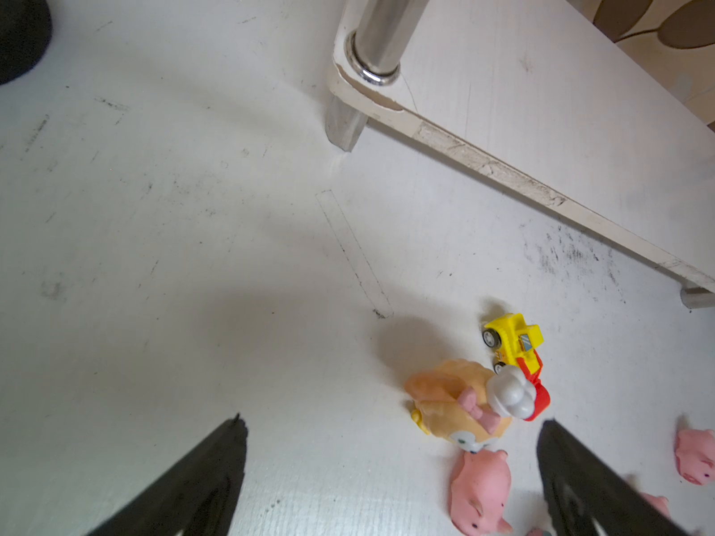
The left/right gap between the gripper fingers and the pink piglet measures 5.1 centimeters right.
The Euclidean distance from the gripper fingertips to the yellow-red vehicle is 14.8 centimeters.
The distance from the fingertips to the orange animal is 6.1 centimeters.
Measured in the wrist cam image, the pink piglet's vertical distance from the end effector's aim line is 10.2 centimeters down.
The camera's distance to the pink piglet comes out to 17.5 centimeters.
